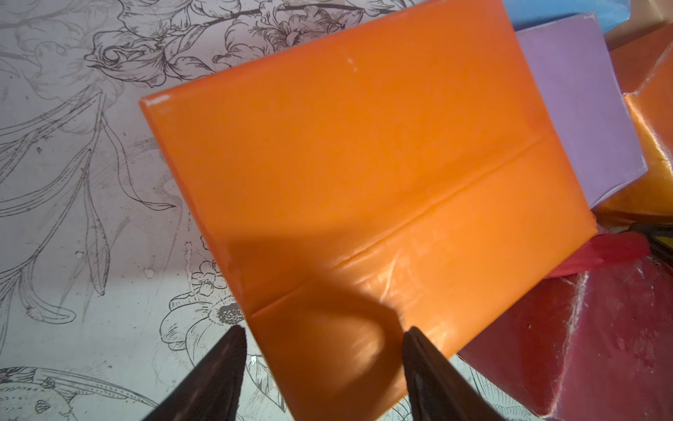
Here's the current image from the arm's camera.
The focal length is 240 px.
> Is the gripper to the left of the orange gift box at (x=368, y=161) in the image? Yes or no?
Yes
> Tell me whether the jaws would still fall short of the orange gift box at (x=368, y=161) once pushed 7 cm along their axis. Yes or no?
No
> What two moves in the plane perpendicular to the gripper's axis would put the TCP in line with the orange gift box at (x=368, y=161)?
Right 1.7 cm / up 6.0 cm
